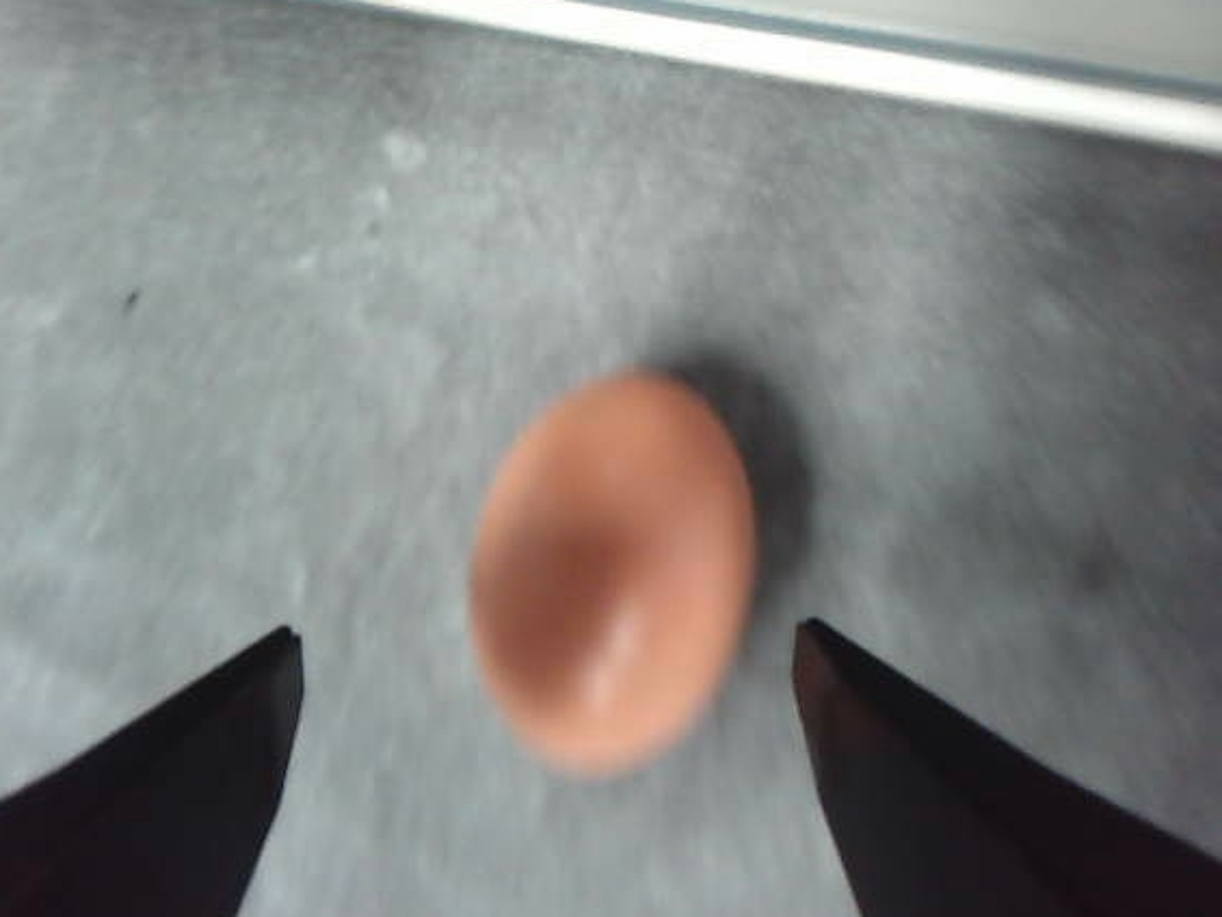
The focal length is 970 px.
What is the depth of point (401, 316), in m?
0.193
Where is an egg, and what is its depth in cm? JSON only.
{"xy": [613, 552], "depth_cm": 13.9}
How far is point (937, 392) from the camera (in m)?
0.162
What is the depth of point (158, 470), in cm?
20.3
